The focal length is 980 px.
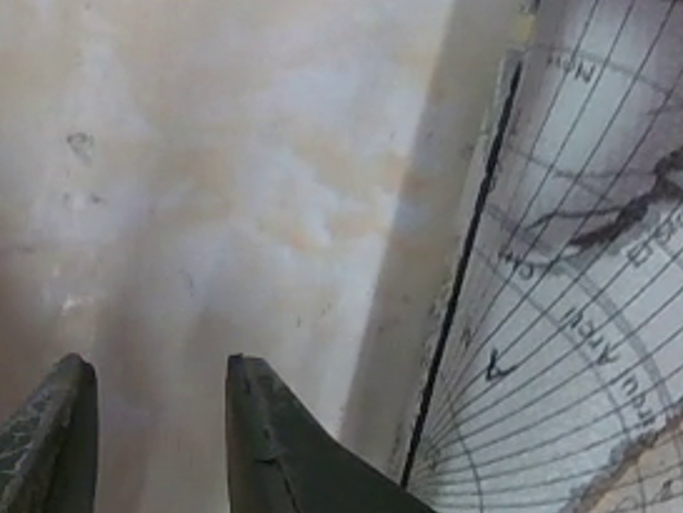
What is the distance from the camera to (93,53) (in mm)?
166

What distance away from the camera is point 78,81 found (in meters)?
0.166

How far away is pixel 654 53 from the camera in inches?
5.52

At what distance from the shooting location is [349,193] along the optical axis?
175 millimetres

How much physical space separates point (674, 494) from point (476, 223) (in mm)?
48

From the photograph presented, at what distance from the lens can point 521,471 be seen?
0.481 feet

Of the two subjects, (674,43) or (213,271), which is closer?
(674,43)

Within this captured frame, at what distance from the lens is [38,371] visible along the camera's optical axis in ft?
0.568

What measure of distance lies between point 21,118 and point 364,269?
0.066 meters

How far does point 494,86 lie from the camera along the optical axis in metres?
0.176

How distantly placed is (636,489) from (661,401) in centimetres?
1.3

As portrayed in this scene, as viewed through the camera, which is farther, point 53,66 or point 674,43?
point 53,66

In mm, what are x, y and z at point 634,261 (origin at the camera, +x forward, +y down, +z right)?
(142, 1, 40)

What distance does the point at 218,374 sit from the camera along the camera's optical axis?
17.7 cm

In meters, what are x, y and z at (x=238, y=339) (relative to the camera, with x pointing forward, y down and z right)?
(0.177, 0.015, -0.019)

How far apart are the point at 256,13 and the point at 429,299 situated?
5.9 centimetres

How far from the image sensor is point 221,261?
0.174 m

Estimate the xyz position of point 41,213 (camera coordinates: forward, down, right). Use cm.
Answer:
(16.9, -0.8, -5.3)

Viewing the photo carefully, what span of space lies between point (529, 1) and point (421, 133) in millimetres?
30

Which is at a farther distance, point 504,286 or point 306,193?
point 306,193
